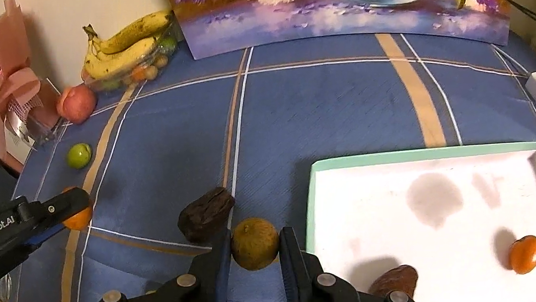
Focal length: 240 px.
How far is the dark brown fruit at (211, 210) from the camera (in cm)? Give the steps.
Actual size ≈ 5.5 cm
Opposite edges: (184, 237), (230, 193)
Size in the image = √((230 − 184)² + (237 − 193)²) = 64 px
Depth = focal length × actual size / size in the image = 240 × 5.5 / 64 = 20.6 cm
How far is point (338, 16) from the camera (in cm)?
27.8
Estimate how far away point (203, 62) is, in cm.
35.3
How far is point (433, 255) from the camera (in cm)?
14.6
